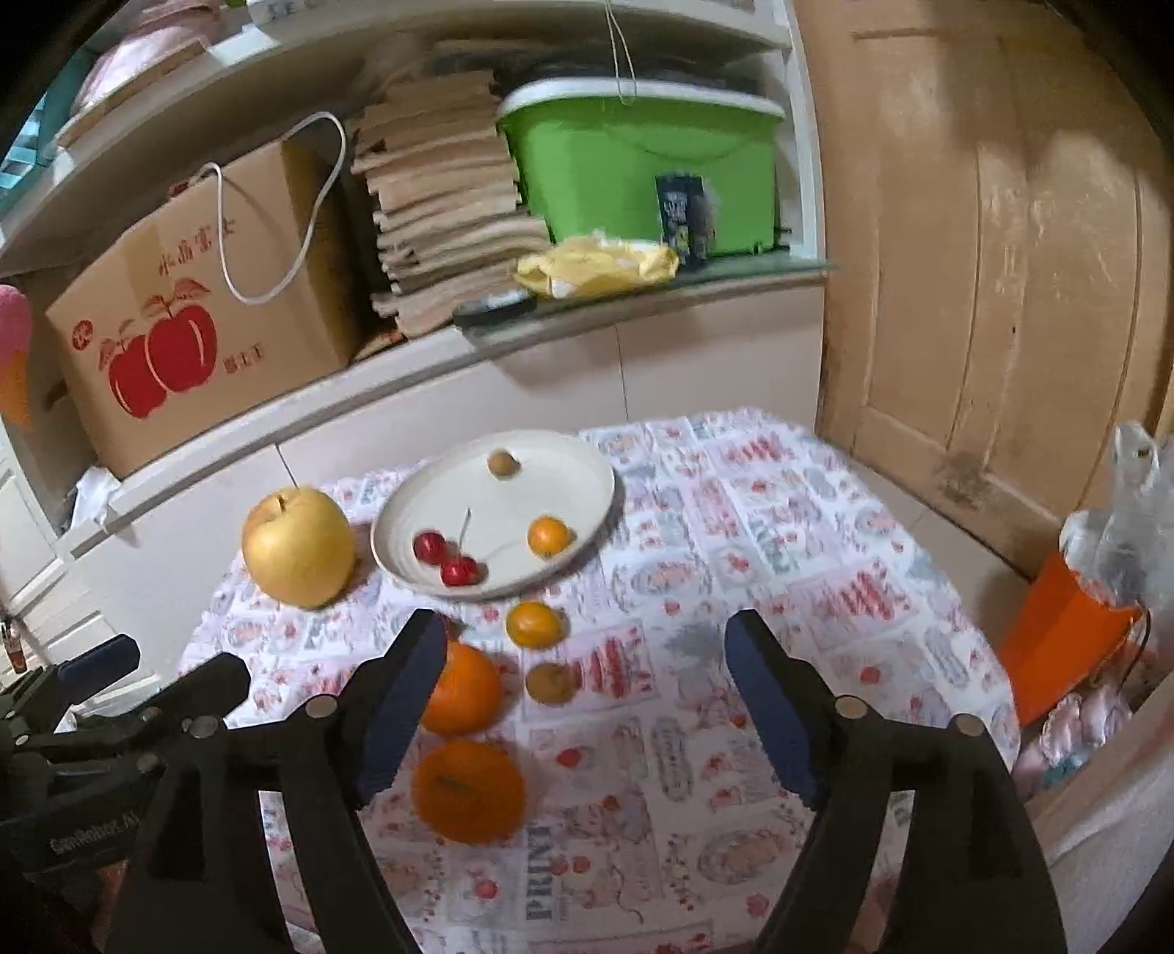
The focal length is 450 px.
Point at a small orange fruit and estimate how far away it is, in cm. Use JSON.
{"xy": [536, 624], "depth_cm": 24.3}
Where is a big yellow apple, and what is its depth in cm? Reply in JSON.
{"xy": [299, 547], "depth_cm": 26.2}
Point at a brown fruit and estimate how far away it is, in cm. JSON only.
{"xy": [551, 683], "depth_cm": 21.5}
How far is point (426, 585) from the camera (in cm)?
29.0
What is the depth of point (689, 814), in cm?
16.2
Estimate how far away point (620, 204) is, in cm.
48.8
